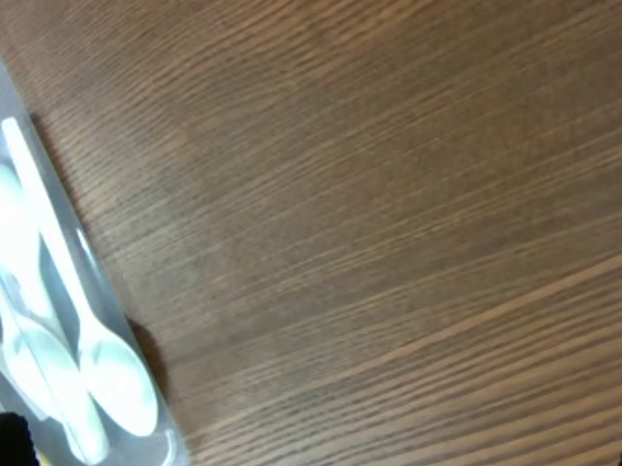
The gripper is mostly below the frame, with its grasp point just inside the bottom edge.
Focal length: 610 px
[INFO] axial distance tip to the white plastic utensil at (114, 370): 17.1 centimeters
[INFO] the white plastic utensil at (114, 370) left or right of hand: left
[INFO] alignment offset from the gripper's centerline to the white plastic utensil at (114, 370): left by 10.7 centimeters, then down by 11.9 centimeters
